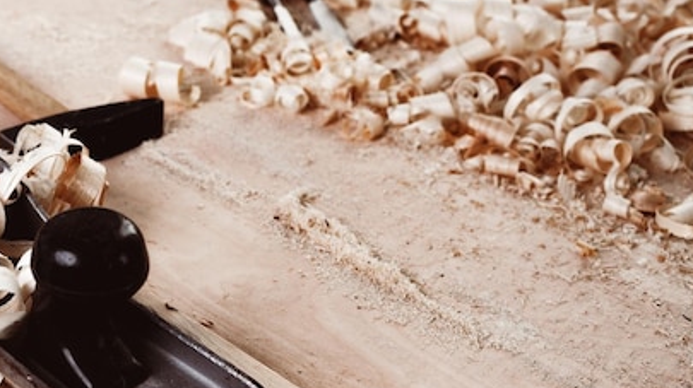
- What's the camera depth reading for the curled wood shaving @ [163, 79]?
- 119.9 centimeters.
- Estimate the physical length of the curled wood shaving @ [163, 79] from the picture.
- 8.6 centimeters.
